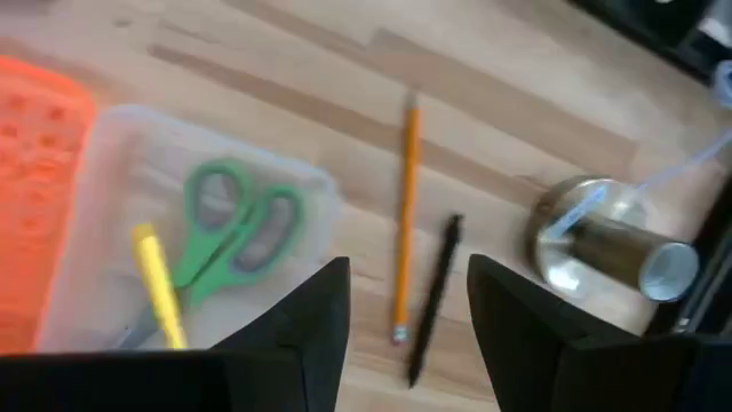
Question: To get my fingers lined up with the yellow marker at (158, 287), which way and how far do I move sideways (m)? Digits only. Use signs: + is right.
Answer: -0.144

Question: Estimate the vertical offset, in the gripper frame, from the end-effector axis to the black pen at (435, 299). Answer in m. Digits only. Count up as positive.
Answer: -0.110

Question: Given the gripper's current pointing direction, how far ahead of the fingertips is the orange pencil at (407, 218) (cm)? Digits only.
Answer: 14.8

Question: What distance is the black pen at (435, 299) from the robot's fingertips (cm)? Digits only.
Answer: 18.4

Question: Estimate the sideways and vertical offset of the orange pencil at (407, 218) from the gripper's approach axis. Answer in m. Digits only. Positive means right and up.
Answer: [0.014, -0.045]

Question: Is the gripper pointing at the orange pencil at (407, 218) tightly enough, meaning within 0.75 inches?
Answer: No.

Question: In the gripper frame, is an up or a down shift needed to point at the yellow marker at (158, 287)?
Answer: down

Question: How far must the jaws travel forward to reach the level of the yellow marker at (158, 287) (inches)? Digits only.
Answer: 3.9

